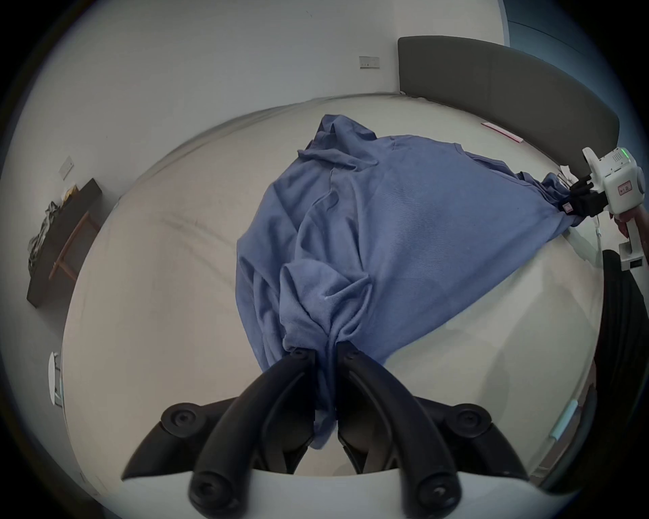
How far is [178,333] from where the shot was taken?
5.87 inches

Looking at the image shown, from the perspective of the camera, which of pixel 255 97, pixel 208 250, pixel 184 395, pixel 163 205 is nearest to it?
pixel 184 395

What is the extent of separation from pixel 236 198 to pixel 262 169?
0.095m

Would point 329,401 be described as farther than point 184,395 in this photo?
No

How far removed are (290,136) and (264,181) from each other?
0.249 metres

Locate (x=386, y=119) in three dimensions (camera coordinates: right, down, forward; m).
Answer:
(0.194, -0.445, 0.479)

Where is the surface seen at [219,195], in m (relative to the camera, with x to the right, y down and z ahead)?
(-0.184, -0.114, 0.292)

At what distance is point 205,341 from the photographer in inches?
5.66

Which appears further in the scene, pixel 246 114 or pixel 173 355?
pixel 246 114

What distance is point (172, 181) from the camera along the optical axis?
41.8 centimetres

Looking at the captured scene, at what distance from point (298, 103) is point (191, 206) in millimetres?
1033

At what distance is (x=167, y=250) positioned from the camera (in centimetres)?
22.8

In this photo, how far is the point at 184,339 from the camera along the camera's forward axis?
0.475 ft

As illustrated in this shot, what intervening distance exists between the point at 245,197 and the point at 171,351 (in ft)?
0.767

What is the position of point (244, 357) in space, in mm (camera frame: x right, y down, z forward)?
(-65, 78, 133)

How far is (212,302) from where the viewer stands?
0.167m

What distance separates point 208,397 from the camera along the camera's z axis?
0.113 m

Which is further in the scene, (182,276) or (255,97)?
(255,97)

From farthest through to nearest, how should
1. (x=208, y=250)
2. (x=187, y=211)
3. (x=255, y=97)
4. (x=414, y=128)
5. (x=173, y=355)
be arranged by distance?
(x=255, y=97) → (x=414, y=128) → (x=187, y=211) → (x=208, y=250) → (x=173, y=355)

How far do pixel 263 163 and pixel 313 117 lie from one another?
382 mm

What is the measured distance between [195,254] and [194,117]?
3.660 ft

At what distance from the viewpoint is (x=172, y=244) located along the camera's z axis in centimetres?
23.4

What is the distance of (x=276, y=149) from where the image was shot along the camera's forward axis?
0.386 meters
